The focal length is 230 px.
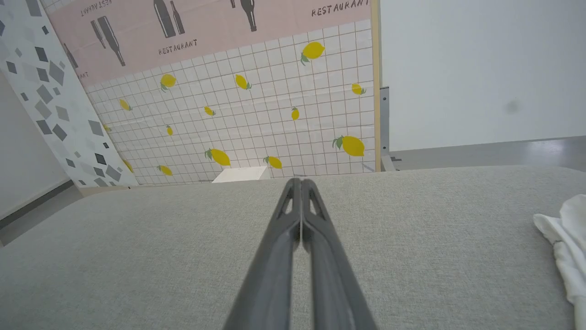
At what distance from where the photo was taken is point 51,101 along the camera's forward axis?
1096mm

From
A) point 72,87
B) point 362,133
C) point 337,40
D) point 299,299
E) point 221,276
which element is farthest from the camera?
point 72,87

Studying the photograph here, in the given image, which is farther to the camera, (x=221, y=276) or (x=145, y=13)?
(x=145, y=13)

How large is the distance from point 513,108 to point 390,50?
542 mm

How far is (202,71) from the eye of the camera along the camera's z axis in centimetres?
86.6

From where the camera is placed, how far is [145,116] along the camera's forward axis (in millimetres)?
1024

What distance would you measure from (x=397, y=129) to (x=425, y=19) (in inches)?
16.50

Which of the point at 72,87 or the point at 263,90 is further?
the point at 72,87

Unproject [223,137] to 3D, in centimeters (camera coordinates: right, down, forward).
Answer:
(-30.6, -11.8, 99.1)

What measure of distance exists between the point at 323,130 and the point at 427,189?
579 mm

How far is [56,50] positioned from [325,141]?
4.127 ft

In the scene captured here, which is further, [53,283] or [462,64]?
[462,64]

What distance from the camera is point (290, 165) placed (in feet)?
3.231

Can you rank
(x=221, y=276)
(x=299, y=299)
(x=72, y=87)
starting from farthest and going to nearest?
(x=72, y=87)
(x=221, y=276)
(x=299, y=299)

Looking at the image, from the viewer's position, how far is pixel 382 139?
3.193ft

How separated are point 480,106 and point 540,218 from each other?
0.864m

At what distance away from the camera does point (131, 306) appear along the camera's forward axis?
0.227m

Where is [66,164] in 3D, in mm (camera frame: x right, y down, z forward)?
(-1385, 3, 1322)

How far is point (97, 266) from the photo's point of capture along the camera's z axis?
292 millimetres

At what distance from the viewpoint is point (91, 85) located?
1005 mm

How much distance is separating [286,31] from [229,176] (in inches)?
23.89

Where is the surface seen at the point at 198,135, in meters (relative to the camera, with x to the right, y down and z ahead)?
(-0.426, -0.129, 1.015)

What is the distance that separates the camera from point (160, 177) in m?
1.200
